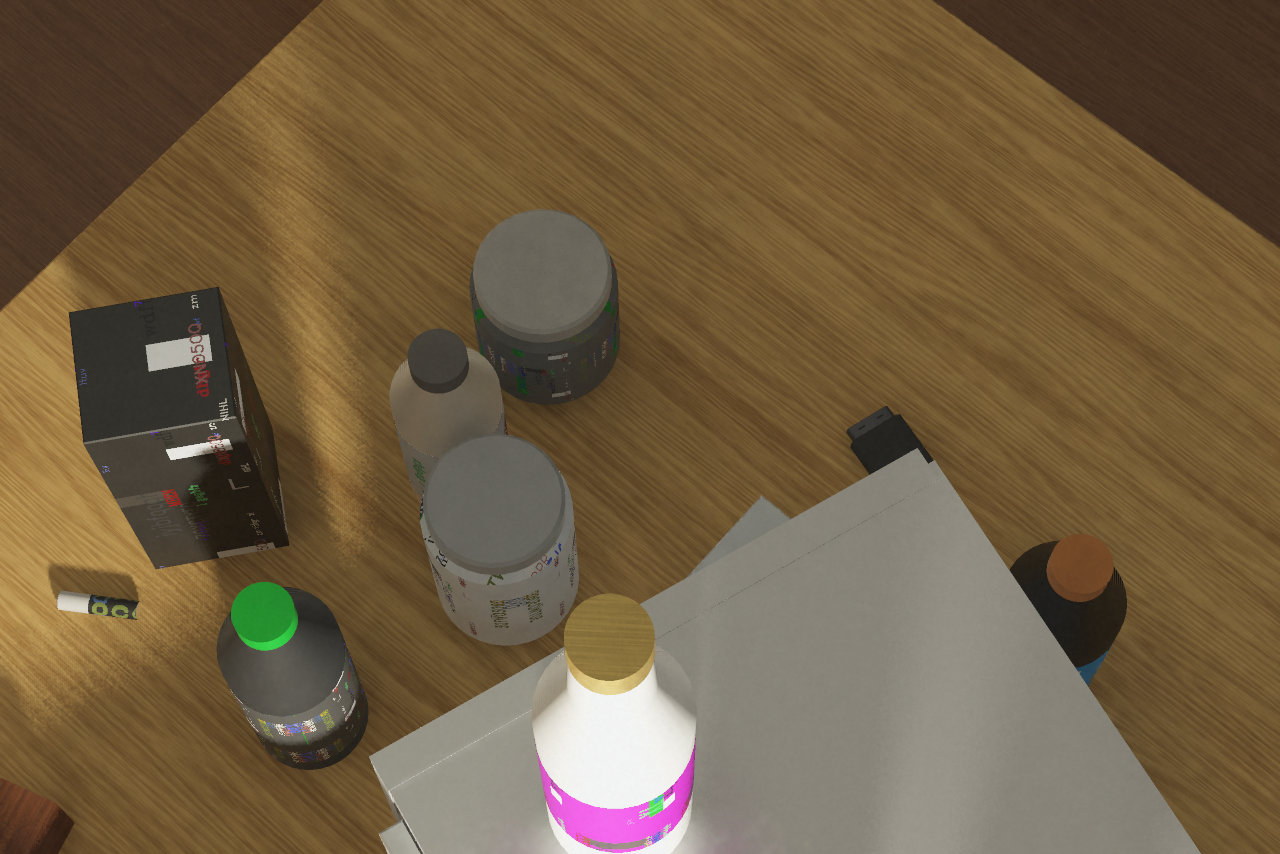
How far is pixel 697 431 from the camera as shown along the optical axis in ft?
4.675

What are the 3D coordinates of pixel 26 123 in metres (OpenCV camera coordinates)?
(-0.540, -0.267, 2.232)

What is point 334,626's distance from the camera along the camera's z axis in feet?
4.095

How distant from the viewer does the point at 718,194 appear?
4.856 ft

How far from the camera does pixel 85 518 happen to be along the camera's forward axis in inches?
55.44

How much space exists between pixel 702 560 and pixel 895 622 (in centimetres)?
29.9

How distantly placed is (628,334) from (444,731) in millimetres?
436

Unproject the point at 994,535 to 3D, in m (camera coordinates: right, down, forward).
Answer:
(0.196, 0.060, 1.401)

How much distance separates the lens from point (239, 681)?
4.046 ft

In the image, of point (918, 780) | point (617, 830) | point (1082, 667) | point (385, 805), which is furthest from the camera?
point (385, 805)

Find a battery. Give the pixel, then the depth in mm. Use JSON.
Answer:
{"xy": [98, 605], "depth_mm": 1378}

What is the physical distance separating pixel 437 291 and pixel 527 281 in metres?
0.120

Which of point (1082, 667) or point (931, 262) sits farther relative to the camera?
point (931, 262)

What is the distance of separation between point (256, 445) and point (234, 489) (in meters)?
0.026

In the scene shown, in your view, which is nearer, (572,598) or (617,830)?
(617,830)

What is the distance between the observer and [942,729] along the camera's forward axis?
1.057 m

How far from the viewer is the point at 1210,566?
139.3cm

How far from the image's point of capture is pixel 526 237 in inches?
53.60
